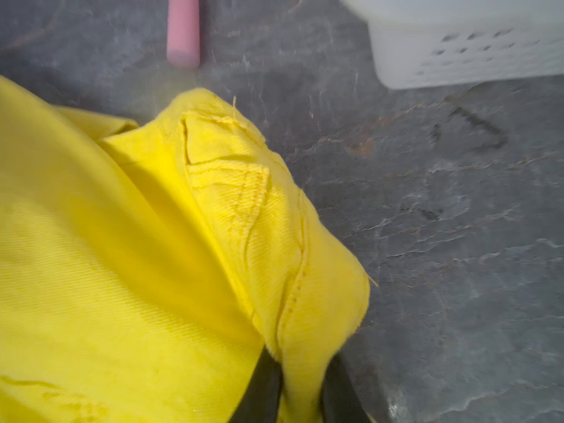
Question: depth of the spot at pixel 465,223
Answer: Approx. 158 millimeters

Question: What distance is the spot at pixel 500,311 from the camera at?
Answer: Approx. 148 millimeters

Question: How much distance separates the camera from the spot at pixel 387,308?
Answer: Approx. 163 millimeters

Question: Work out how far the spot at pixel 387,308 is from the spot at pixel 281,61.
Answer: Approx. 198 millimeters

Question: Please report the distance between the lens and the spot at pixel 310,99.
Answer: Approx. 190 millimeters

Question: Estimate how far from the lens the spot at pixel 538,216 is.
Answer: Approx. 149 millimeters

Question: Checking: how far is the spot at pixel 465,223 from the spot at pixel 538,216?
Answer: Approx. 45 millimeters

